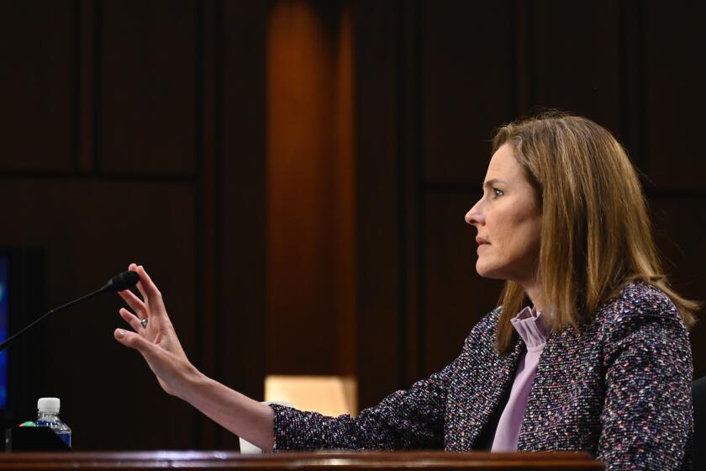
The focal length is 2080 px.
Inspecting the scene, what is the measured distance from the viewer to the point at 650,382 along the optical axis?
11.0 feet

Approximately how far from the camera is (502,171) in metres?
4.28

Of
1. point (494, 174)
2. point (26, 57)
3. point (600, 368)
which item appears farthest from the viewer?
point (26, 57)

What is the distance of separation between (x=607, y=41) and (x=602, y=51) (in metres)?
0.06

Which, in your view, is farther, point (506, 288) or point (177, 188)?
point (177, 188)

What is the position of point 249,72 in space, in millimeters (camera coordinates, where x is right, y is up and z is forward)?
(-449, 704, 9000)

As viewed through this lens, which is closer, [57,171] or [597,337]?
[597,337]

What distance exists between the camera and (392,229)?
9070 millimetres

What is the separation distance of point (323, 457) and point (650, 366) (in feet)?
4.48

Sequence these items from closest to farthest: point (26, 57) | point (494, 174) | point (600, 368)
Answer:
point (600, 368), point (494, 174), point (26, 57)

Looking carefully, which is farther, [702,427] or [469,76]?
[469,76]

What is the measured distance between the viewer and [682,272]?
9.41 m

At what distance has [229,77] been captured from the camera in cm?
897

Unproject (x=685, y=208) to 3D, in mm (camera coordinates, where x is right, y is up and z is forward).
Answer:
(1528, 126, 9555)

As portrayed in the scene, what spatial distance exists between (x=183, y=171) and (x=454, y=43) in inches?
53.7

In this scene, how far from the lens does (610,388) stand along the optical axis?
136 inches

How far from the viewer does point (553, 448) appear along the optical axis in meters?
3.58

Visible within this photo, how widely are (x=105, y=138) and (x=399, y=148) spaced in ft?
4.27

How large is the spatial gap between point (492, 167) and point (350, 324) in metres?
4.89

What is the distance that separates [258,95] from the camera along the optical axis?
900 centimetres

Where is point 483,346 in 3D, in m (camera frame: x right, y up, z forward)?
(0.27, -0.23, 4.37)

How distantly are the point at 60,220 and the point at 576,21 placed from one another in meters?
2.54

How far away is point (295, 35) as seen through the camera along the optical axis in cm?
1003
